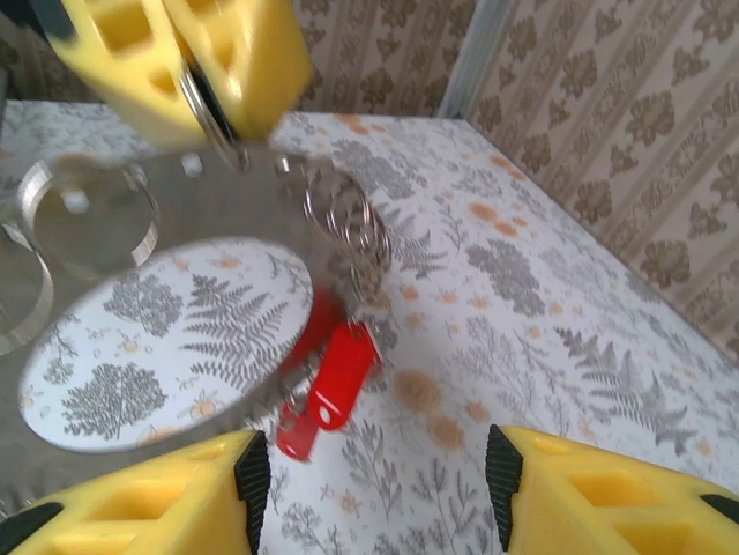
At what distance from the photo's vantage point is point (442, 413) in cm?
37.0

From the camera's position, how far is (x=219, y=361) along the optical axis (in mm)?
354

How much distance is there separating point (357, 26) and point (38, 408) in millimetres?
693

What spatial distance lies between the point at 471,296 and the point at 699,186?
34.1 cm

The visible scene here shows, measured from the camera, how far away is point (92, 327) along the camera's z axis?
0.347m

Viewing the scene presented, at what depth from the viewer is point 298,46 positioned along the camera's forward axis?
0.364 ft

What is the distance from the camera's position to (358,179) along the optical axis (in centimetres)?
60.5

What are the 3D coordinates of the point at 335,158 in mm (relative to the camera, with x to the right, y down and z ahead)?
(-52, -165, 630)

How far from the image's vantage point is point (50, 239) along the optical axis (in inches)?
3.17

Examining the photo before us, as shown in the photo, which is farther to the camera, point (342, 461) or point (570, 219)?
point (570, 219)

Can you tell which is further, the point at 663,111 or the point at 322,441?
the point at 663,111

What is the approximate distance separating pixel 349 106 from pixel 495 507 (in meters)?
0.828

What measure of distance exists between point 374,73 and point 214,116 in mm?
786

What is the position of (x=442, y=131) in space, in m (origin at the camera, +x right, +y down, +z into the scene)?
(0.124, -0.257, 0.795)

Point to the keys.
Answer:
[335, 376]

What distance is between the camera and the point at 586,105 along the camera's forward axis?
685mm

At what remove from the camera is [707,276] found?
564mm
